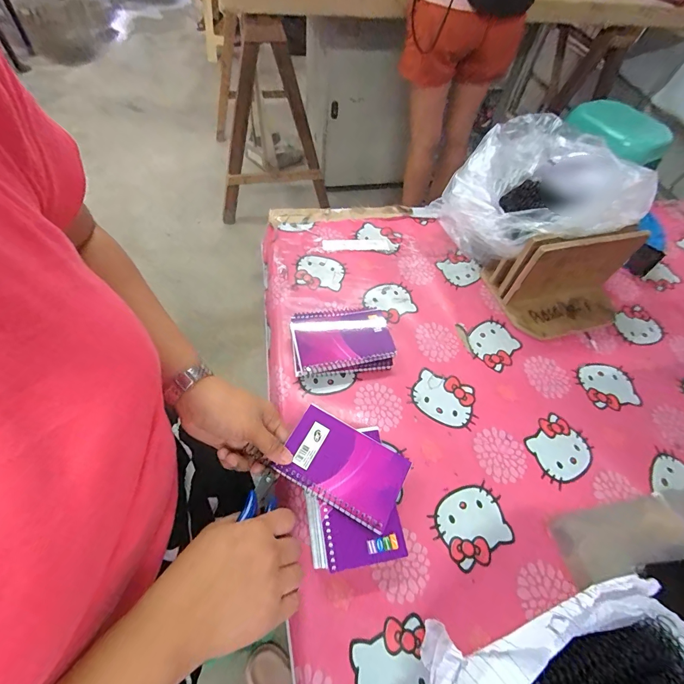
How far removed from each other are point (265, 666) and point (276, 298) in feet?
2.827

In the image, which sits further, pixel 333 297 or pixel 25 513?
pixel 333 297

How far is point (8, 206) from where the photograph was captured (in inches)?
7.77

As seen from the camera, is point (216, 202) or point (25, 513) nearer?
point (25, 513)

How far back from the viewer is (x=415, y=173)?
5.010 ft

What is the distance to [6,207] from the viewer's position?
0.643 ft

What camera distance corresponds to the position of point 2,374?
176mm

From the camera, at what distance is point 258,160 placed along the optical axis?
1.932 meters

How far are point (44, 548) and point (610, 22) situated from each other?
204.9cm

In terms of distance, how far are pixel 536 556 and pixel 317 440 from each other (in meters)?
0.264

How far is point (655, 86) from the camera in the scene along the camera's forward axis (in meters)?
1.547

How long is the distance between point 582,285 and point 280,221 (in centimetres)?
51.2

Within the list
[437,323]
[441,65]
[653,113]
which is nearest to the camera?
[437,323]

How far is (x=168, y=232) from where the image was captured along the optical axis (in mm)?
1607

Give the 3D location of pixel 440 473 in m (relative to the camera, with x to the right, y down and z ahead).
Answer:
(0.116, 0.155, 0.430)

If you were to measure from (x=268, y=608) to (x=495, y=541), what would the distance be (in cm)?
24.9

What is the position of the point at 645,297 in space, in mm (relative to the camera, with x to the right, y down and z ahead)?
(517, -76, 620)

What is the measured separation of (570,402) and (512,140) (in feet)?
1.464

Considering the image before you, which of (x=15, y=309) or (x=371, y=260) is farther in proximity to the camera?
(x=371, y=260)

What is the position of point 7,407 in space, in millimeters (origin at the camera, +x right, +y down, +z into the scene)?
(-162, 32, 176)

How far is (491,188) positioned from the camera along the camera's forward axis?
56.7 cm

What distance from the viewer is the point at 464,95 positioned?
4.119 ft

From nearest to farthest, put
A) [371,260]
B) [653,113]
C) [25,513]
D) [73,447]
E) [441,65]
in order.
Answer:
1. [25,513]
2. [73,447]
3. [371,260]
4. [441,65]
5. [653,113]
